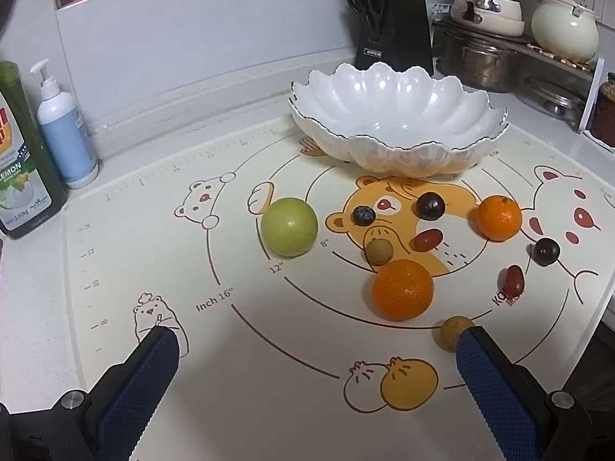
Can you tell me whether the knife block or the bear-print mat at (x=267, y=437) is closer to the camera?
A) the knife block
B) the bear-print mat
-> B
Q: distance between the green apple at (x=289, y=226) and the white scalloped bowl at (x=399, y=118)?
A) 7.2 inches
B) 20.5 inches
C) 34.6 inches
D) 12.1 inches
-> D
whats closer to the camera the green apple or the blueberry
A) the green apple
B) the blueberry
-> A
